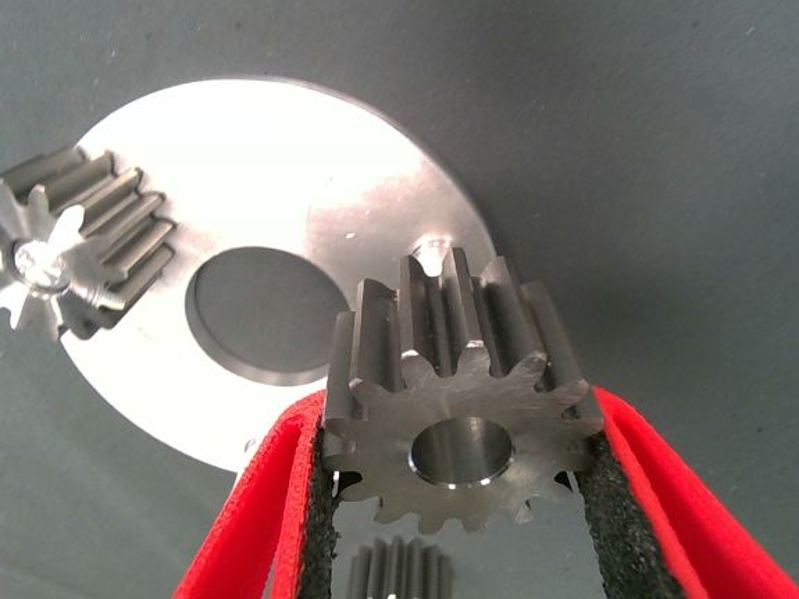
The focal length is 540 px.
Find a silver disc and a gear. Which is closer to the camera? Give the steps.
Silver disc: at (275, 164), depth ≈ 13.6 cm
Gear: at (442, 442), depth ≈ 8.9 cm
Compare the depths: 8.9 < 13.6
Closer: gear
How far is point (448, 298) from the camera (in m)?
0.084
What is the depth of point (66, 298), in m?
0.124
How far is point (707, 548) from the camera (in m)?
0.063
